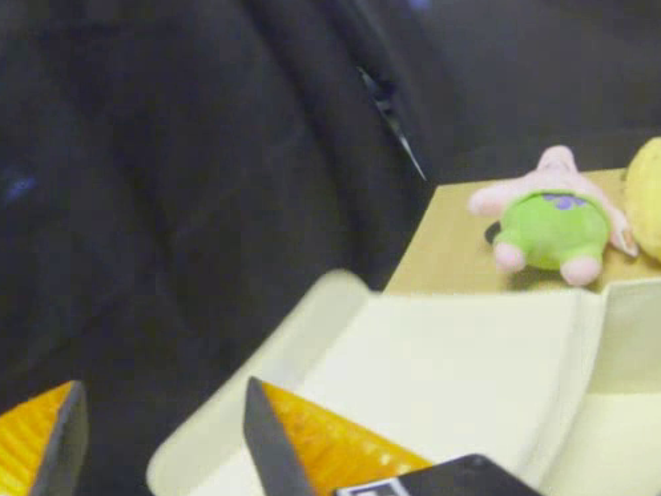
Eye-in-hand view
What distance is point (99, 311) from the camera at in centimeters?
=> 36.3
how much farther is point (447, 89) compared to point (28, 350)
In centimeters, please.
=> 48.3
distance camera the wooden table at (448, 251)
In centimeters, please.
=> 59.6
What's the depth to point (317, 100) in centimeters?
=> 66.4
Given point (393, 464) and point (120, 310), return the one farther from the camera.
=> point (120, 310)
